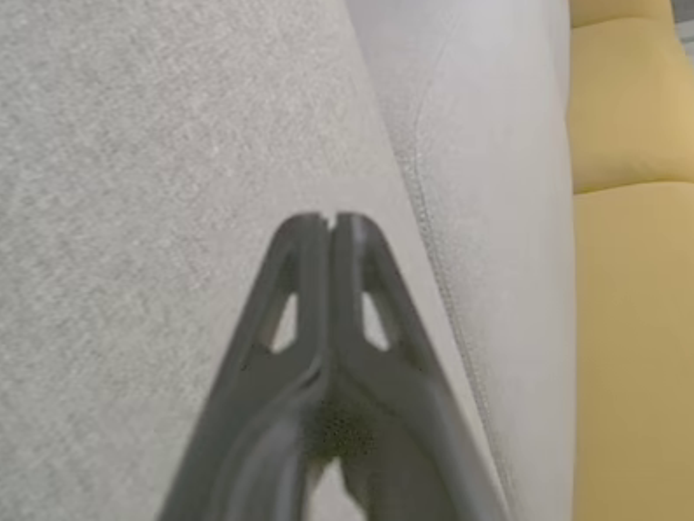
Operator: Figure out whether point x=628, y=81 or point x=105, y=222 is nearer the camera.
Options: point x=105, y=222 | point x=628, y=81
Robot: point x=105, y=222
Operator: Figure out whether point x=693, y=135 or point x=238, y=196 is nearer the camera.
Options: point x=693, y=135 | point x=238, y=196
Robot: point x=238, y=196
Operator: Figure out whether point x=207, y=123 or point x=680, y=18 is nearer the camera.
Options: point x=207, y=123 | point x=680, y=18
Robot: point x=207, y=123
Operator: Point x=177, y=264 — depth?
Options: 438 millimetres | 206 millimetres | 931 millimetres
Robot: 206 millimetres
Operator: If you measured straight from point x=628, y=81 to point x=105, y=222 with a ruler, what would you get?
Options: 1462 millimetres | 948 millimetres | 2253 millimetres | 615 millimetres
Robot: 2253 millimetres
